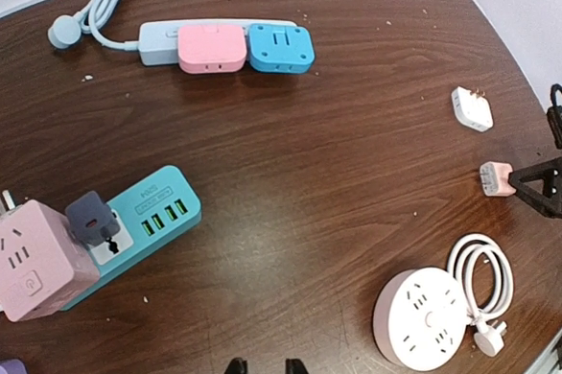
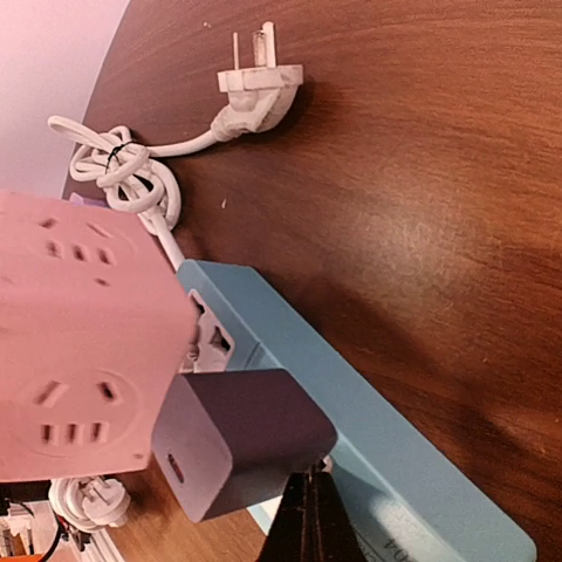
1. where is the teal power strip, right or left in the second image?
right
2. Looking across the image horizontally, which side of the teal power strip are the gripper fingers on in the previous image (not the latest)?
right
